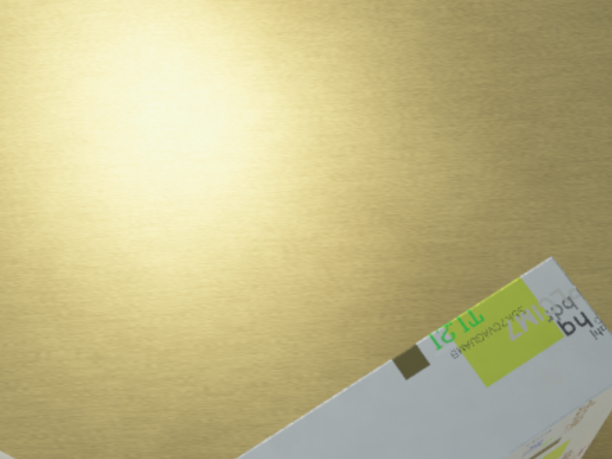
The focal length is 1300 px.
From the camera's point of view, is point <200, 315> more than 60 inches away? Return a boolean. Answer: false
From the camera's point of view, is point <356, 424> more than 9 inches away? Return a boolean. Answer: true
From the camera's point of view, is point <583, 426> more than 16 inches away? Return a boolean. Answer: true
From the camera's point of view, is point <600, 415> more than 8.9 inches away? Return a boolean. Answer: true
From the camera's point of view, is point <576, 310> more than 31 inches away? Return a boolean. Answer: false
